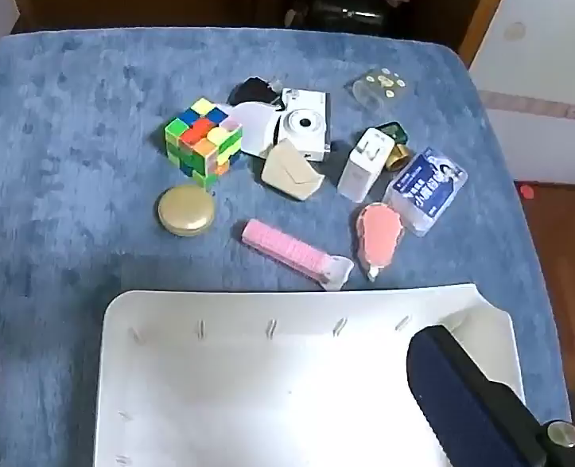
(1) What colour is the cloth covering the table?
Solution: The cloth is blue.
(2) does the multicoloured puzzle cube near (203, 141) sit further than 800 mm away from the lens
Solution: no
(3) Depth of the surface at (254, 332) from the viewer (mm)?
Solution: about 403 mm
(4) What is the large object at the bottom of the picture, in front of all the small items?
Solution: A white plastic tray
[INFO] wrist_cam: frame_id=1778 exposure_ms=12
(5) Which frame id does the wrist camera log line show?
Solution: Frame id 1778
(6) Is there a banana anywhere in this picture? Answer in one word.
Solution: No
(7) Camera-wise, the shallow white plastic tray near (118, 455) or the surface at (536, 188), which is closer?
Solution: the shallow white plastic tray near (118, 455)
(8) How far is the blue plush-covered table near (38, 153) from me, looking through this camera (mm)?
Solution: about 460 mm
